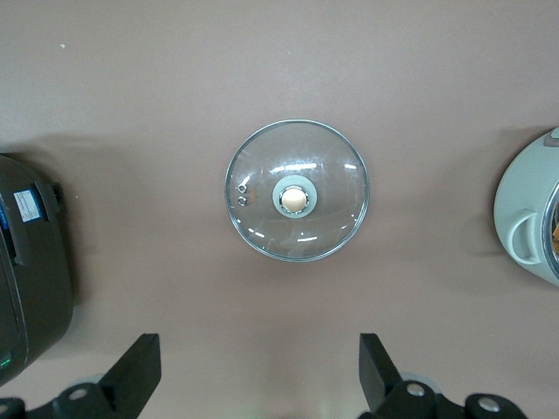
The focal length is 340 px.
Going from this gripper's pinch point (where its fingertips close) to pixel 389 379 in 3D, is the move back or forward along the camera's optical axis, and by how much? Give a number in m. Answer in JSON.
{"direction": "back", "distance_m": 0.050}

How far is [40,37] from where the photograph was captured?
1.755ft

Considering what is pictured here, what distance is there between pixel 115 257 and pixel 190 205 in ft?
0.581

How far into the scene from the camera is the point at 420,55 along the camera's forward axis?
1.664 feet

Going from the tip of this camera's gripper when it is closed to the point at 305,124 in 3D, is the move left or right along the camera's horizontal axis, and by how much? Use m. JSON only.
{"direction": "right", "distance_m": 0.047}

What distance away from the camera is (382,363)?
12.1 cm

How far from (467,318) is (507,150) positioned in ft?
0.968

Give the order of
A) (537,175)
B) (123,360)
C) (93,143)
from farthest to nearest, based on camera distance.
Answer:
(93,143) > (537,175) > (123,360)

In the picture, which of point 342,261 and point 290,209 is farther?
point 342,261

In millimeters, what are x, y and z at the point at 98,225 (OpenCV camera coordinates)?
(-329, 22, 602)

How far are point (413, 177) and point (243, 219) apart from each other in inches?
11.43

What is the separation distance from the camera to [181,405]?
0.681m

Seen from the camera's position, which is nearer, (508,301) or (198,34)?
(198,34)

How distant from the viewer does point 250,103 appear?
53.8cm

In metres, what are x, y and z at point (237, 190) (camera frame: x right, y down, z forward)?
(-0.076, -0.038, 0.568)

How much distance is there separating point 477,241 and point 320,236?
0.264 meters

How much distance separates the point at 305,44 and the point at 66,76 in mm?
389

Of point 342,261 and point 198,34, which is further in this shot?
point 342,261

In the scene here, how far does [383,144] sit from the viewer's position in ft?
1.773

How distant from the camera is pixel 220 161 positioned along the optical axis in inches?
22.13

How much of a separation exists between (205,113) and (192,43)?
4.19 inches

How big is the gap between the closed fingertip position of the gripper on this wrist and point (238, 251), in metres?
0.438

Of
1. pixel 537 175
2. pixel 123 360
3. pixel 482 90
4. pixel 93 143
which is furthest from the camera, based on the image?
pixel 93 143

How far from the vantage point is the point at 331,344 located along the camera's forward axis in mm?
627

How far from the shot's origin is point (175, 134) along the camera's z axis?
0.557 meters

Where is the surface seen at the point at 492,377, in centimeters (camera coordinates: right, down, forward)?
(38.9, 30.5, 62.2)

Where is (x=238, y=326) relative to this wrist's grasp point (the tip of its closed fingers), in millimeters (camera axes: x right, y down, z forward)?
(-71, 150, 467)
